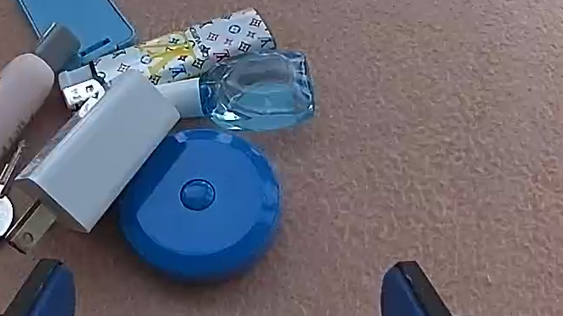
Which of the pink bottle at (13, 98) or the round blue tape measure at (202, 205) would a wiper moving downward from the image's top border reach sooner?
Answer: The pink bottle.
For an observer opposite the camera and looking at it, does the round blue tape measure at (202, 205) appear to the right of the white charger at (84, 167)?
Answer: No.
Suppose a toy car drives from the white charger at (84, 167) straight to the photo's left side. Does it have to cross the middle of the photo?
Answer: No.
Suppose the robot spins its wrist half a turn around the camera's viewing axis. Would the round blue tape measure at (202, 205) then appear right or left of the pink bottle at (13, 98)?
Answer: Left.
If a curtain were drawn across the photo starting from the right edge, would the pink bottle at (13, 98) be hidden before the centre is?
Answer: No.
